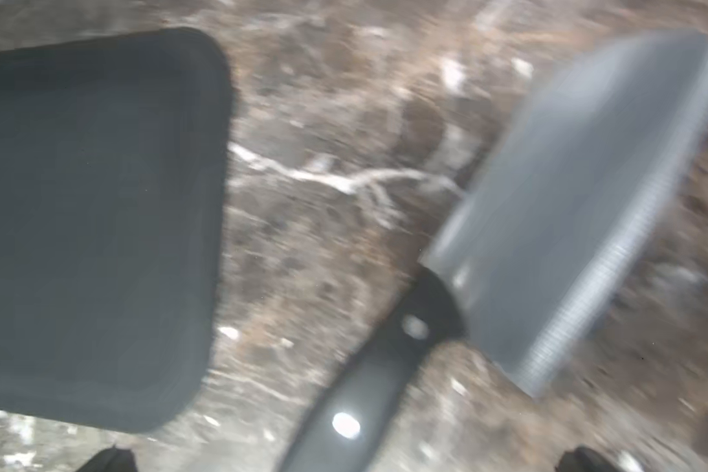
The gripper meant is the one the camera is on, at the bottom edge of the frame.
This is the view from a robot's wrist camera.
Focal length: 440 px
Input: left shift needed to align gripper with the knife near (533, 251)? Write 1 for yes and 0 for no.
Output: 0
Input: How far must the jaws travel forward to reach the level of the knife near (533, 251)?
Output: 9.3 cm.
